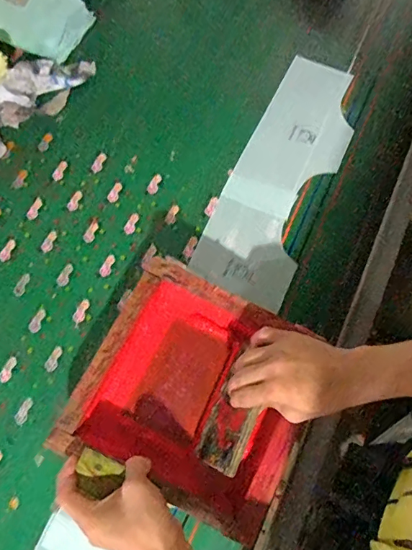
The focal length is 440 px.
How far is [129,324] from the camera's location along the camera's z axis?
527 millimetres

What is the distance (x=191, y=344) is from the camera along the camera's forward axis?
570 mm

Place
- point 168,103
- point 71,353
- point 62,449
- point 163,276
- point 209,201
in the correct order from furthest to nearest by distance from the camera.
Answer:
point 168,103, point 209,201, point 71,353, point 163,276, point 62,449

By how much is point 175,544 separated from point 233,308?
0.857ft

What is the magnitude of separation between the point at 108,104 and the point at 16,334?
0.405 m

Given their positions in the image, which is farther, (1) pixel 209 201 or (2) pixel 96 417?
(1) pixel 209 201

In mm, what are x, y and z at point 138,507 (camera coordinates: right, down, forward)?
(-65, 226, 423)

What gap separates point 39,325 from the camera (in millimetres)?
649

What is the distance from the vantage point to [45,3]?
81.8 cm

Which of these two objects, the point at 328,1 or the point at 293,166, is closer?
the point at 293,166

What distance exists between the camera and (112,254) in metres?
0.679

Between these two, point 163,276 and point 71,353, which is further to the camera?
point 71,353

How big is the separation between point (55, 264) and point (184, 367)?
263 millimetres

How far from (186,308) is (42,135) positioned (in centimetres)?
39.7

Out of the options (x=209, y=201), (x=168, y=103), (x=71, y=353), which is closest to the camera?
(x=71, y=353)

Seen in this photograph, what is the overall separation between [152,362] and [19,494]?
0.792 feet

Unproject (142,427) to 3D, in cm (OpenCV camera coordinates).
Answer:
(-7.5, 18.5, 53.2)

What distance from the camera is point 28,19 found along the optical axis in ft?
2.688

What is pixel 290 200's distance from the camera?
2.254 feet

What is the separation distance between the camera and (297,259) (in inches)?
26.04

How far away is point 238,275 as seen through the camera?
65.9cm

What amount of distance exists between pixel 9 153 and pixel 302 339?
0.573 metres

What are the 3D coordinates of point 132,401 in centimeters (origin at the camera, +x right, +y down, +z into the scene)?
(-9.0, 15.6, 54.3)
